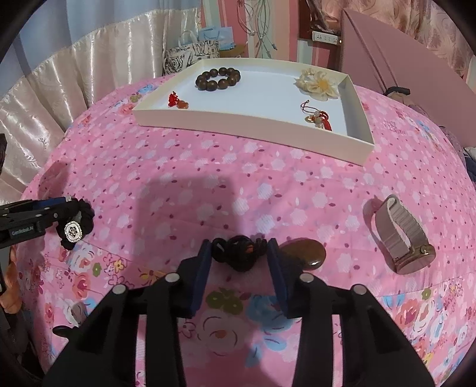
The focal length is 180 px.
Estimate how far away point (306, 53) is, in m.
0.766
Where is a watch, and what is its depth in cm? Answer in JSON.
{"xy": [389, 221], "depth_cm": 11.1}
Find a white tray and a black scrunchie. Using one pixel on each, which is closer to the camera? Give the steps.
White tray: pixel (261, 108), depth ≈ 24.4 cm
Black scrunchie: pixel (240, 251), depth ≈ 12.0 cm
Compare the depths: 12.0 < 24.4
Answer: black scrunchie
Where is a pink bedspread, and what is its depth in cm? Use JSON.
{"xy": [161, 190], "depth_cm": 17.7}
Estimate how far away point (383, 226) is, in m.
0.119
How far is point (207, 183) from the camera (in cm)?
17.6
